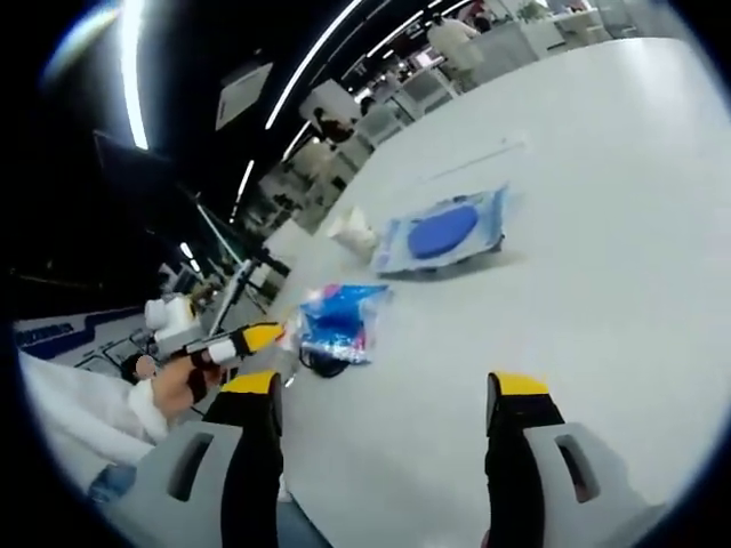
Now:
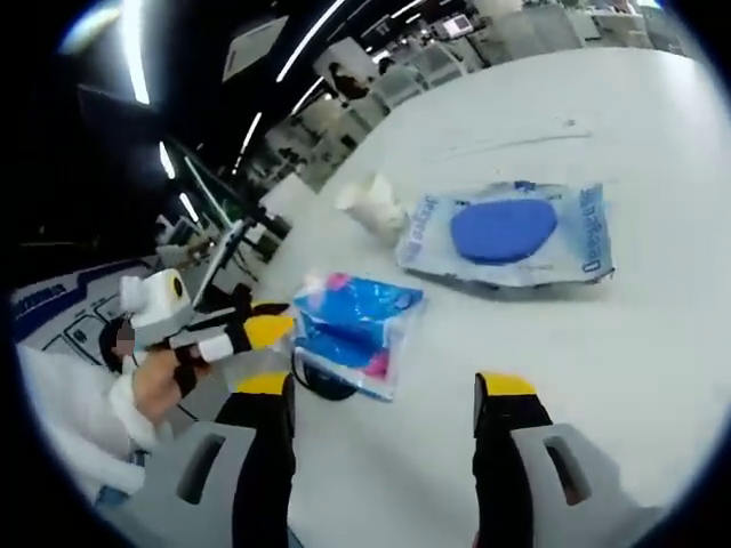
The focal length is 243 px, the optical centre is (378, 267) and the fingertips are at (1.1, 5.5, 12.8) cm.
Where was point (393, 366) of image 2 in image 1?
[370, 337]
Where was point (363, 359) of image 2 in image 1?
[350, 337]
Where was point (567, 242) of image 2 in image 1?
[480, 230]
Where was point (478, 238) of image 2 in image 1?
[425, 241]
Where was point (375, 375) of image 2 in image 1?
[358, 346]
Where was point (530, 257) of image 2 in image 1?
[457, 246]
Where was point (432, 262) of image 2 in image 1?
[395, 264]
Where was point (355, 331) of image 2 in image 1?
[342, 316]
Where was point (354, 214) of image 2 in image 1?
[339, 239]
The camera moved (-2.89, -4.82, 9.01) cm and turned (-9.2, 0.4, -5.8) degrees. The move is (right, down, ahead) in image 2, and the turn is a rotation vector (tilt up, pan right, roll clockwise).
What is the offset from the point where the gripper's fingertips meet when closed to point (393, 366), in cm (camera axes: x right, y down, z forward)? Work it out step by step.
Match in image 1: (370, 337)
Lens distortion: small
Corrected for the turn = (370, 337) rotated by (9.2, -0.4, 5.8) degrees = (364, 295)
Disparity in y = 295 − 366 = -71 px
Pixels from centre = 295 − 267 = 28 px
Depth = (focal length × move down − pixels from centre × move ahead) / disparity = (243 × (-4.82) − 28 × 9.01) / (-71) = (-1171.26 − 252.28) / (-71) = -1423.54 / (-71) = 20.0 cm
Right of the camera ≈ 1.3 cm
Down from the camera ≈ 8.7 cm
Offset = (right, down, depth) − fingertips = (1.3, 8.7, 20.0) − (1.1, 5.5, 12.8) = (0.2, 3.2, 7.2) cm
If I closed now, would that point be between the fingertips? no
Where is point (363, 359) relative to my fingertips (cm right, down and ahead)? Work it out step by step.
Match in image 1: (350, 337)
Lens distortion: small
Corrected for the turn = (350, 337) rotated by (9.2, -0.4, 5.8) degrees = (344, 293)
Disparity in y = 293 − 359 = -66 px
Pixels from centre = 293 − 267 = 26 px
Depth = (focal length × move down − pixels from centre × move ahead) / disparity = (243 × (-4.82) − 26 × 9.01) / (-66) = (-1171.26 − 234.26) / (-66) = -1405.52 / (-66) = 21.3 cm
Right of the camera ≈ -1.4 cm
Down from the camera ≈ 8.4 cm
Offset = (right, down, depth) − fingertips = (-1.4, 8.4, 21.3) − (1.1, 5.5, 12.8) = (-2.5, 2.9, 8.5) cm
If I closed now, would that point be between the fingertips? no
